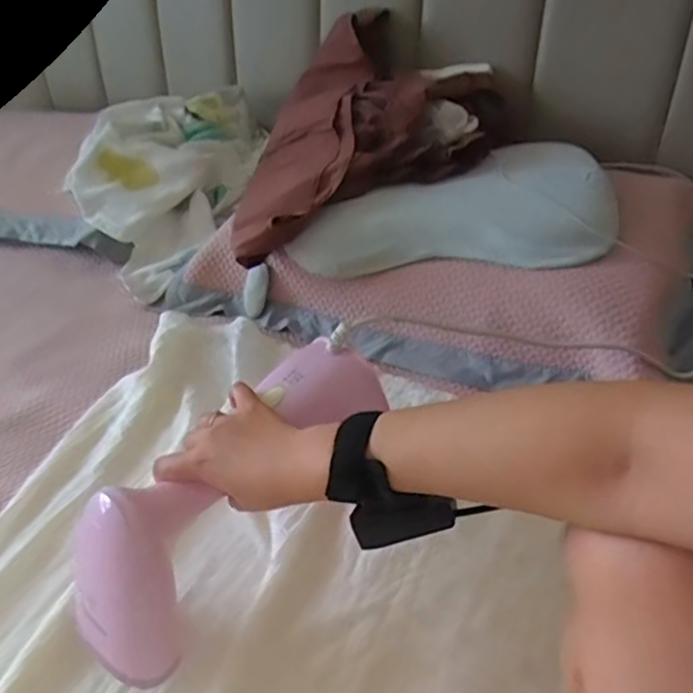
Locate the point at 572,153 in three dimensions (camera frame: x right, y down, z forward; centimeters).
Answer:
(26.1, -22.3, 70.8)

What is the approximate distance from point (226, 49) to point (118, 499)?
897 millimetres

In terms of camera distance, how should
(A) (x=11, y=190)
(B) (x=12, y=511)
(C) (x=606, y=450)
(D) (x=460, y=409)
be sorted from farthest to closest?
1. (A) (x=11, y=190)
2. (B) (x=12, y=511)
3. (D) (x=460, y=409)
4. (C) (x=606, y=450)

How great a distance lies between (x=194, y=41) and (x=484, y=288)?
2.493 ft

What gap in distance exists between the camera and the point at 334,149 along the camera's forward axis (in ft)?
2.577

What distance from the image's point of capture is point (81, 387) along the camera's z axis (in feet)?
2.357

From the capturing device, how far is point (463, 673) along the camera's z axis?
44.6 cm

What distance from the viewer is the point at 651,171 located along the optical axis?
0.740 m

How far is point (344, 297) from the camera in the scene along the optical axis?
758 mm

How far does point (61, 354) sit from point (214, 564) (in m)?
0.369

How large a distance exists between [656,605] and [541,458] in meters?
0.083

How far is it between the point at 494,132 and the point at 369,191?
0.183 meters

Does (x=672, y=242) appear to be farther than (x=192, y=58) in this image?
No

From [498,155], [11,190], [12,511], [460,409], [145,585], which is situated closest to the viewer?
[460,409]

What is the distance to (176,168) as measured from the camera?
34.82 inches

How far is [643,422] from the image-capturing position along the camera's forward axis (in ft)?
0.922

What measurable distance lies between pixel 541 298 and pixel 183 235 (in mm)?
529

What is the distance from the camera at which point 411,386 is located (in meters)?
0.682

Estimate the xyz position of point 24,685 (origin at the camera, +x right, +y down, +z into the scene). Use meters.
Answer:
(-0.237, 0.250, 0.451)

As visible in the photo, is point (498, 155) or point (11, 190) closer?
point (498, 155)

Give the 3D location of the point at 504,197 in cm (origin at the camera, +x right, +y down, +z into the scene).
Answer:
(17.8, -16.8, 69.0)

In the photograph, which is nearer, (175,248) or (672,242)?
(672,242)

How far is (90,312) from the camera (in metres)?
0.805
